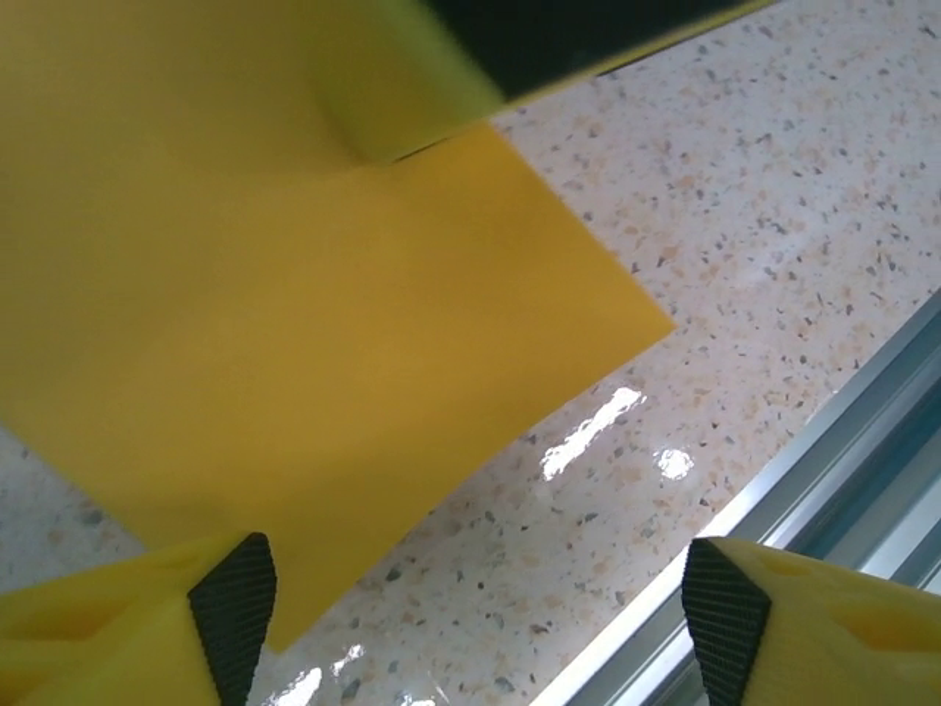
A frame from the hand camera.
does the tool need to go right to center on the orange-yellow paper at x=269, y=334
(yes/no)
no
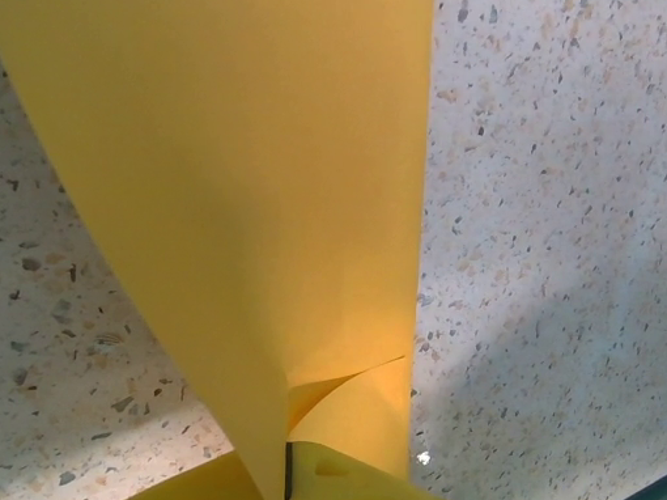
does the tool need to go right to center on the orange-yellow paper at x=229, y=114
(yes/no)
no
